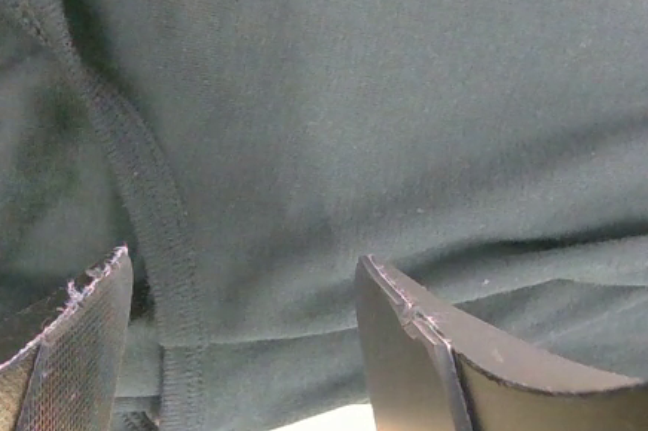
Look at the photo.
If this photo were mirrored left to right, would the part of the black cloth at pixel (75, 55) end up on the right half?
yes
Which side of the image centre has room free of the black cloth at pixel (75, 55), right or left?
right
